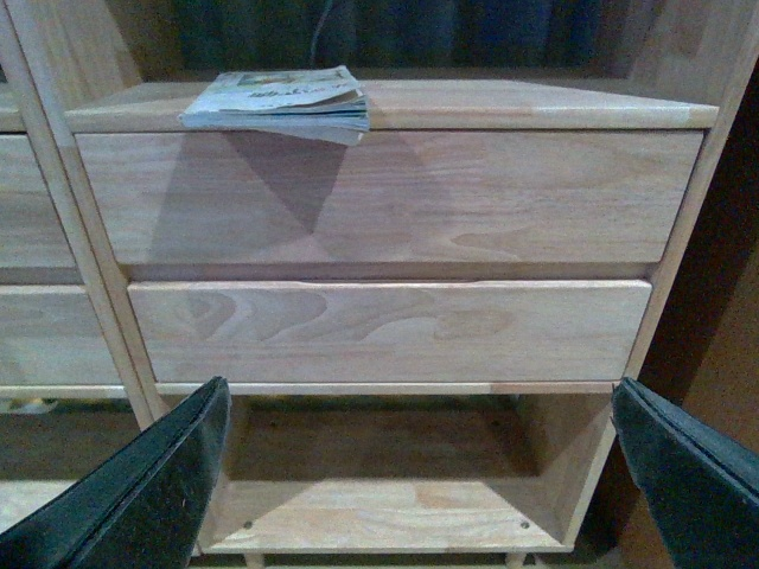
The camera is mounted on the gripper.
Input: With respect to the gripper, is the shelf board at pixel [439, 103] located on the left or on the right?
Output: right
Input: fingertips to the shelf board at pixel [439, 103], forward component along the approach axis only?
Output: 35.3 cm
